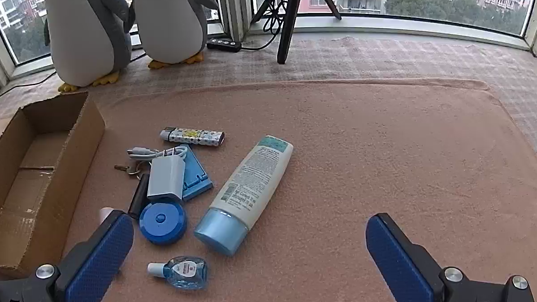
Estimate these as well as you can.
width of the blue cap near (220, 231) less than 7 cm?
Yes.

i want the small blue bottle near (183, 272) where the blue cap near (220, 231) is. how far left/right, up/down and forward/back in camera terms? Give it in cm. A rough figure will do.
3 cm to the right, then 3 cm up, then 1 cm forward.

